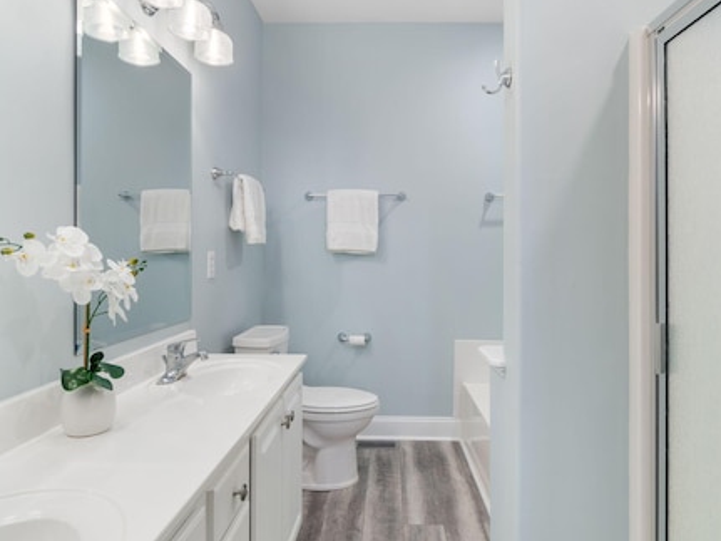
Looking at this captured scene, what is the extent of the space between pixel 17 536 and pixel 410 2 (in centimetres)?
282

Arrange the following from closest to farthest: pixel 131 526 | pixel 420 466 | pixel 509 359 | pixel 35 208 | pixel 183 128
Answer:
pixel 131 526, pixel 35 208, pixel 509 359, pixel 183 128, pixel 420 466

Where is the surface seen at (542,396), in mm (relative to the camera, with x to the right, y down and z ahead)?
(504, 342, 1135)

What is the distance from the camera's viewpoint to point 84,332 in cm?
106

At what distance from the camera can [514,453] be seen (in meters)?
1.20

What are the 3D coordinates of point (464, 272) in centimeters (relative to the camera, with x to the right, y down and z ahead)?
(69, 1, 272)

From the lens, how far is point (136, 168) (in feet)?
4.74

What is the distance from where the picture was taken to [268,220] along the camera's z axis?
2.80 m

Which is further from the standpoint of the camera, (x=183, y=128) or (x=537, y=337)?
(x=183, y=128)

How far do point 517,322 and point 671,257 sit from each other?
407mm

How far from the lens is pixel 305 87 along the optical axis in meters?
2.76

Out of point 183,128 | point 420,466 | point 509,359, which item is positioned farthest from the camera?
point 420,466

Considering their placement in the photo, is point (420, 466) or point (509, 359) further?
point (420, 466)

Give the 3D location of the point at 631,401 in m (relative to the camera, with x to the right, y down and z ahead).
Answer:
(0.73, 0.35, 1.09)

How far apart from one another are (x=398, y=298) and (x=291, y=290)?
27.5 inches

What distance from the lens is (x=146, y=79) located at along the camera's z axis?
58.2 inches

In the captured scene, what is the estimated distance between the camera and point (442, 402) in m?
2.76

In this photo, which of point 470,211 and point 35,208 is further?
point 470,211

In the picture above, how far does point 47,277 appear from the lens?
0.95 metres

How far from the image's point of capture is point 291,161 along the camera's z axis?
9.12 feet

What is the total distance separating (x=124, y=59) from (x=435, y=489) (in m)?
2.27

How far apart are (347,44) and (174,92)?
147 cm

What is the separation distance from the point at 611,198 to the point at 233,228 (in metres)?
1.70
